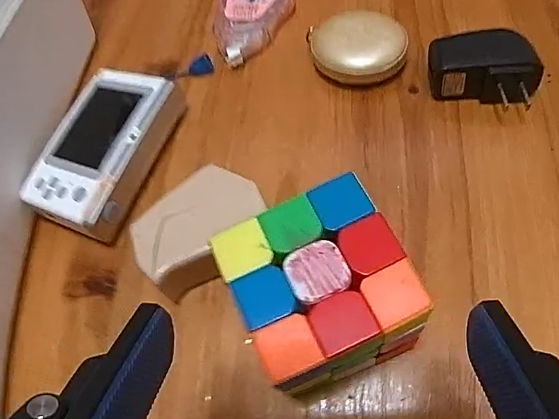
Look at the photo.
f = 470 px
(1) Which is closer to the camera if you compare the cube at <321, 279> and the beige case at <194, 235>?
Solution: The cube.
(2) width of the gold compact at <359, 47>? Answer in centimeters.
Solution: 5.5 centimeters.
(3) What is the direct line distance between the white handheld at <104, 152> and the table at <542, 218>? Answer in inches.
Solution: 8.5 inches.
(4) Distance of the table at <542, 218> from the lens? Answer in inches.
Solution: 8.1 inches.
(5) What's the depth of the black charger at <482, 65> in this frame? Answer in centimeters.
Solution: 22.5 centimeters.
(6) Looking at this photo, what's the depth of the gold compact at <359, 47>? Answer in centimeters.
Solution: 24.8 centimeters.
